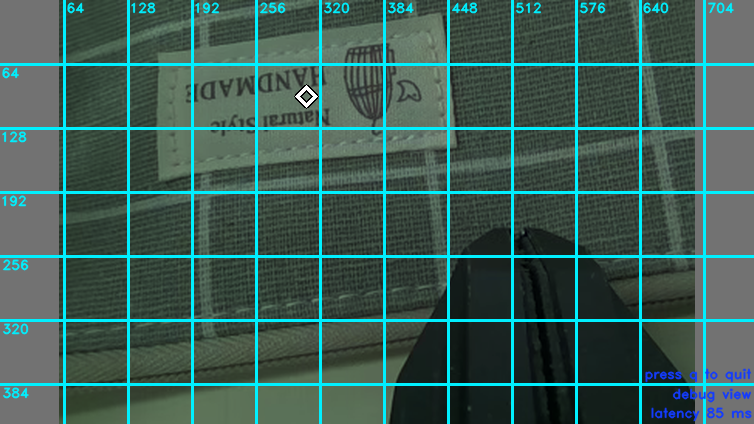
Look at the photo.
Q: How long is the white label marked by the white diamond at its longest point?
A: 2.2 in.
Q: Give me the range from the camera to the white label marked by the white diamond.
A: 4.3 in.
